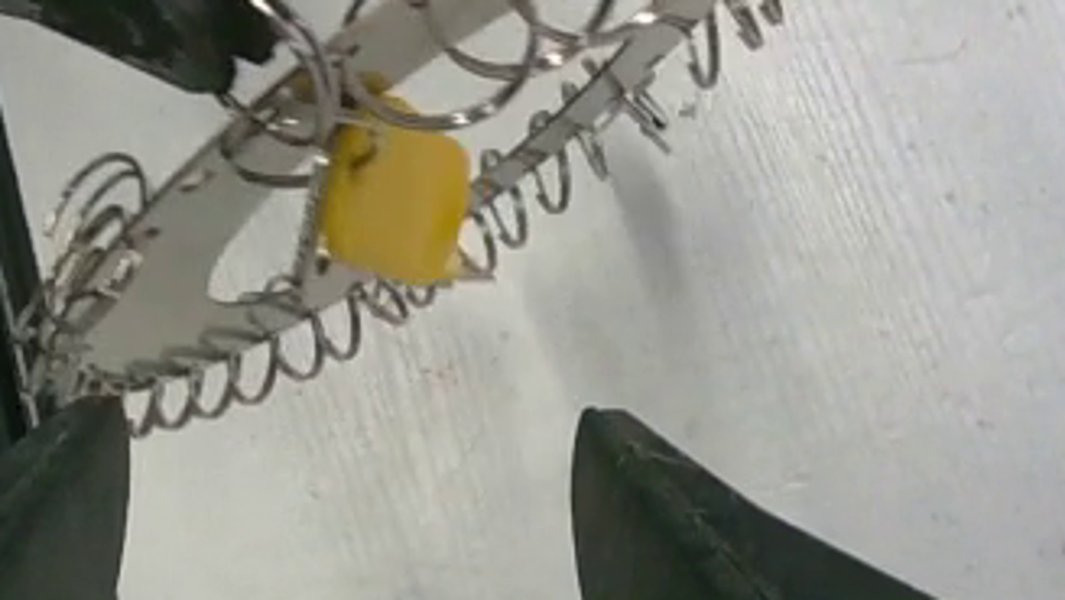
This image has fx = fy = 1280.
Edge to edge, how wide is the yellow key (inches)? Digits only.
Answer: 0.7
